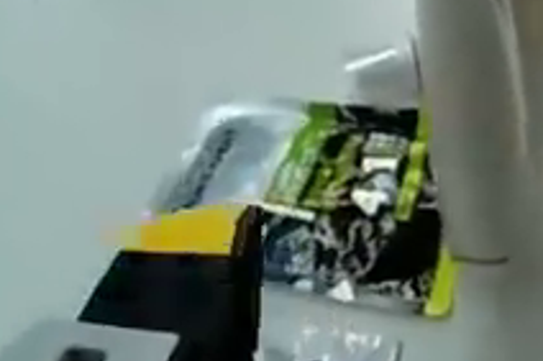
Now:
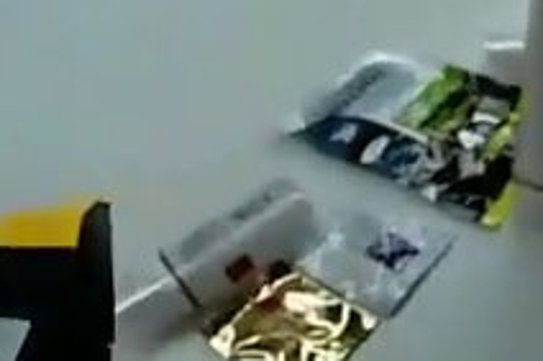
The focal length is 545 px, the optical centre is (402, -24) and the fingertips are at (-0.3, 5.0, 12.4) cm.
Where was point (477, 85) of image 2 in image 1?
[355, 120]
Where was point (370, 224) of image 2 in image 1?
[282, 356]
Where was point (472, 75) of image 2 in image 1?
[344, 108]
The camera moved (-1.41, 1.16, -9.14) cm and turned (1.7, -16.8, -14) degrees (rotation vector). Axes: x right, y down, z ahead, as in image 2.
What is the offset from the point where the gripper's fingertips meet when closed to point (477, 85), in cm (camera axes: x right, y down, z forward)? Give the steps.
Same point in image 1: (355, 120)
Lens distortion: small
Corrected for the turn = (355, 120) rotated by (-1.7, 16.8, 14) degrees = (479, 142)
Disparity in y = 142 − 85 = 57 px
Pixels from centre = 142 − (-24) = 166 px
Depth = (focal length × move down − pixels from centre × move ahead) / disparity = (545 × 1.16 − 166 × (-9.14)) / 57 = (632.2 − (-1517.24)) / 57 = 2149.44 / 57 = 37.7 cm
Right of the camera ≈ 5.3 cm
Down from the camera ≈ 7.7 cm
From the fingertips = (right, down, depth) − fingertips = (5.3, 7.7, 37.7) − (-0.3, 5.0, 12.4) = (5.6, 2.7, 25.3) cm
Between the fingers? no
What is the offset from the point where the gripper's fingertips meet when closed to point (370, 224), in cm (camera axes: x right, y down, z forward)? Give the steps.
Same point in image 1: (282, 356)
Lens distortion: too large to triangulate
Estimated depth ≈ 27.0 cm
Right of the camera ≈ -1.8 cm
Down from the camera ≈ 13.2 cm
From the fingertips = (right, down, depth) − fingertips = (-1.8, 13.2, 27.0) − (-0.3, 5.0, 12.4) = (-1.5, 8.2, 14.6) cm
Between the fingers? no
